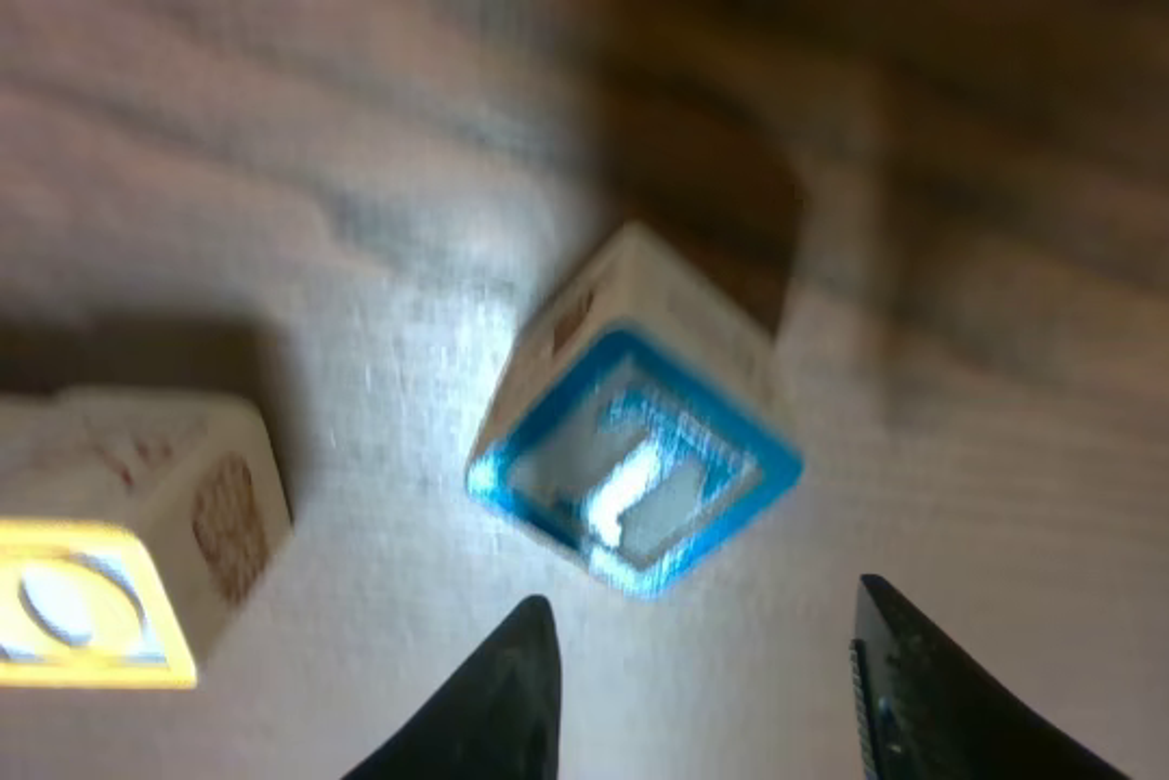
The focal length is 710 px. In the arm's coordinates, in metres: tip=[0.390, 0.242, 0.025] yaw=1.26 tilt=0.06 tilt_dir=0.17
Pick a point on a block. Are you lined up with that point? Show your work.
Block: pixel (637, 453)
Where the gripper would land: (681, 499)
Offset right in the picture ≈ -0.006 m
Offset up in the picture ≈ 0.031 m
Picture right, in the arm's axes = (cos(yaw), sin(yaw)) = (cos(1.26), sin(1.26)) = (0.306, 0.952)
Picture up, in the arm's axes = (-sin(yaw), cos(yaw)) = (-0.952, 0.306)
Move = offset right × picture right + offset up × picture up = -0.006 × (0.306, 0.952) + 0.031 × (-0.952, 0.306) = (-0.031, 0.004) m
Target = tip + move = (0.390, 0.242) + (-0.031, 0.004) = (0.359, 0.246) m
Distance to move = √((-0.031)² + 0.004²) = 0.031 m
Lined up (within 0.02 m)? 0.031 ≥ 0.02, so no
